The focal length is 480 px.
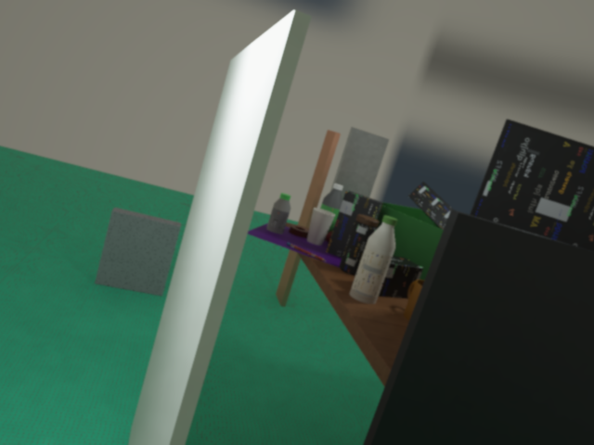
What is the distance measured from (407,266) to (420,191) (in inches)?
13.18

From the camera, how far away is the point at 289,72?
0.548 metres

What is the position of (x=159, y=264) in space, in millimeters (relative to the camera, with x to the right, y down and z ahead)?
(-762, 235, 2688)

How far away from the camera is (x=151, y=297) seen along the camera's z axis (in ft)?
8.838

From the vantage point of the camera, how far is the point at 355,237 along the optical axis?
1170 mm

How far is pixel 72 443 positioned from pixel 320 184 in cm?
191.4

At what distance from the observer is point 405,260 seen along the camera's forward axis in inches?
44.89

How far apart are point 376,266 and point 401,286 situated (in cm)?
15.1

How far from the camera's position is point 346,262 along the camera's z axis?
118.2cm

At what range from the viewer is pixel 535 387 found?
2.467ft

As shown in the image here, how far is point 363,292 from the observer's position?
1.004 metres

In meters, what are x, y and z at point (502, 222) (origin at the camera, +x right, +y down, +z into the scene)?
(0.457, 0.001, 1.044)

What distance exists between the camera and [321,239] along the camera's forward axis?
138.9cm

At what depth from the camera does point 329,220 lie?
4.505ft

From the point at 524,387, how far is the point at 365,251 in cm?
39.6

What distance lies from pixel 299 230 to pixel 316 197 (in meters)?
1.577

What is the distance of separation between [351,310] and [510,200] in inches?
17.16

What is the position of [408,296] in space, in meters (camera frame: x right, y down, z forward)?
(0.249, 0.164, 1.052)
